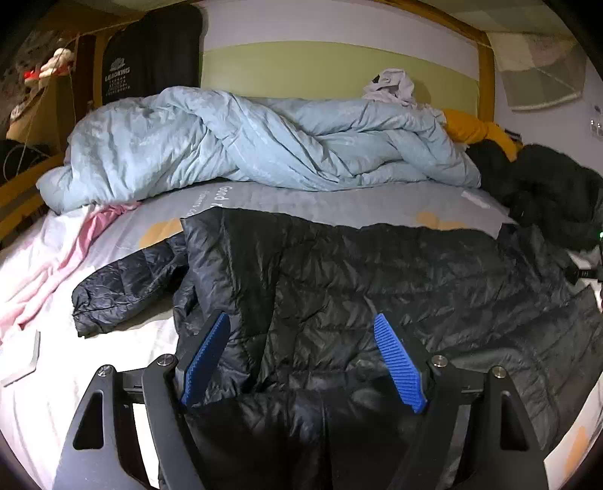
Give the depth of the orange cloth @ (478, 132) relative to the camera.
~72.8 centimetres

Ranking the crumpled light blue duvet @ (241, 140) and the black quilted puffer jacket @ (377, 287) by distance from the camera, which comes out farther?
the crumpled light blue duvet

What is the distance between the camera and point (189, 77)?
~67.7 centimetres

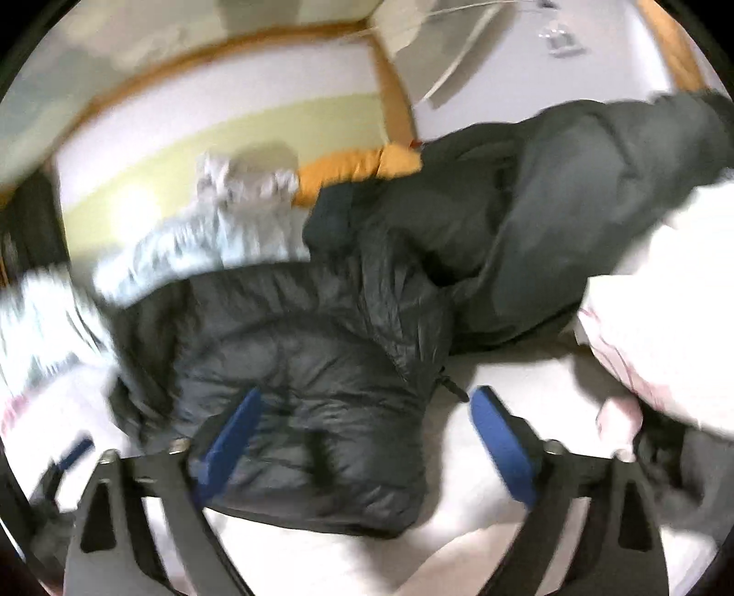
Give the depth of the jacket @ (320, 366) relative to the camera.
~15.7 centimetres

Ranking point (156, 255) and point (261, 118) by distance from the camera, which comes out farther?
point (261, 118)

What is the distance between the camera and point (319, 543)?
~14.3 centimetres

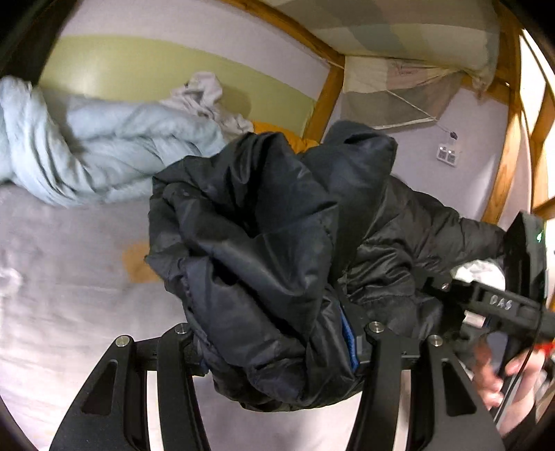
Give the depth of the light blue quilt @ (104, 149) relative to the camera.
~38.1 centimetres

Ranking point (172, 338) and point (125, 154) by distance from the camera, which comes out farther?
point (125, 154)

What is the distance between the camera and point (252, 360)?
~6.4 centimetres

